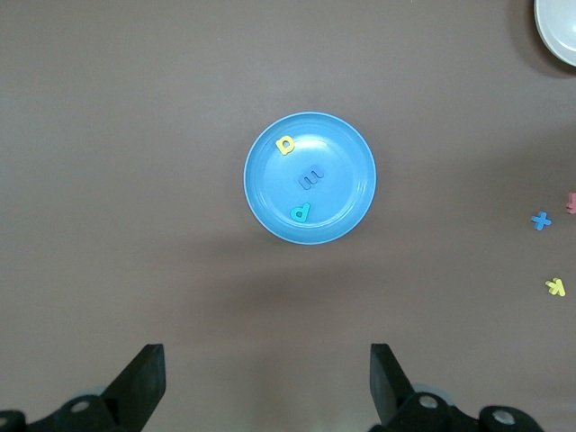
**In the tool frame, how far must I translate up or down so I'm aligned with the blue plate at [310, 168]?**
It's 107mm up in the gripper's frame.

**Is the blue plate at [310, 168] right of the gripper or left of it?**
Right, no doubt.

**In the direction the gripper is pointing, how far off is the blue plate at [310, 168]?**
Approx. 379mm.

